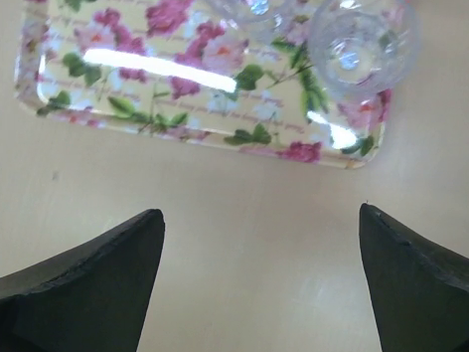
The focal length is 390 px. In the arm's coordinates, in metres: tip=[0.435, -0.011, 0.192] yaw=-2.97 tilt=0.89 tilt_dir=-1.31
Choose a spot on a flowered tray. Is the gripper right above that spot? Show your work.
Flowered tray: pixel (87, 2)
Spot straight below the gripper: (290, 190)
Error right in the image ≈ -0.163 m
Error up in the image ≈ 0.154 m
Image right, in the arm's axes = (cos(yaw), sin(yaw)) = (cos(-2.97), sin(-2.97)) = (-0.985, -0.171)
Image up, in the arm's axes = (-sin(yaw), cos(yaw)) = (0.171, -0.985)
Move = error right × image right + error up × image up = -0.163 × (-0.985, -0.171) + 0.154 × (0.171, -0.985) = (0.187, -0.124) m
Target = tip + move = (0.435, -0.011) + (0.187, -0.124) = (0.622, -0.135) m
Length of the move = √(0.187² + (-0.124)²) = 0.224 m
Lined up (within 0.02 m)? 0.224 ≥ 0.02, so no
